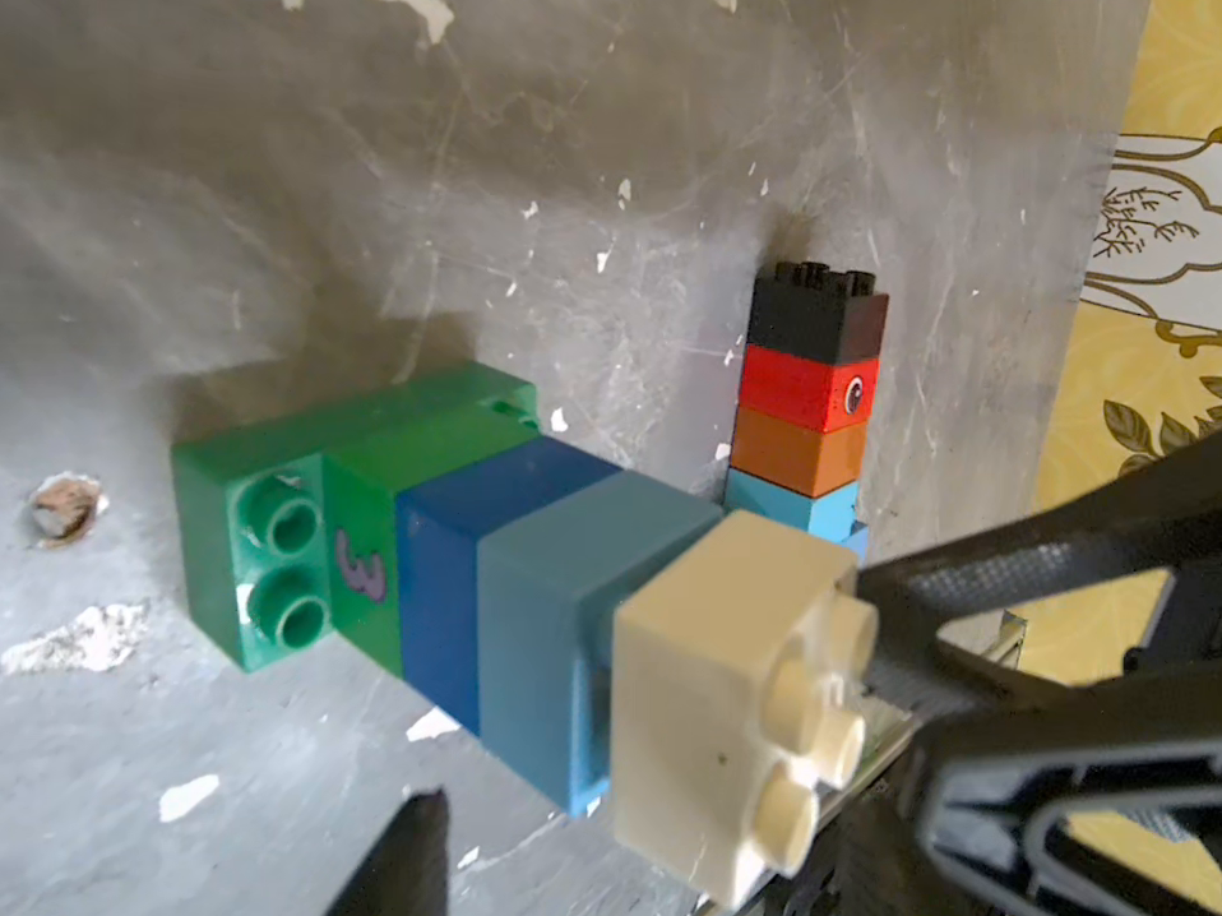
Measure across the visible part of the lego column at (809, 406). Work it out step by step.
True span ≈ 4.1 cm
Edge pixels: (739, 397), (870, 415)
Span in the image = √((870 - 739)² + (415 - 397)²) = 132 px
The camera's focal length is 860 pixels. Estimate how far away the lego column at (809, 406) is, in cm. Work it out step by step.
Depth = focal length · true span / span in the image = 860 · 4.1 / 132 = 26.7 cm
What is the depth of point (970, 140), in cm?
38.2
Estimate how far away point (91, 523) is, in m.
0.131
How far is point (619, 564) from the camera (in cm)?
11.2
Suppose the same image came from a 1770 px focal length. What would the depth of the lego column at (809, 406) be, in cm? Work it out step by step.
Depth = focal length · true span / span in the image = 1770 · 4.1 / 132 = 55.0 cm
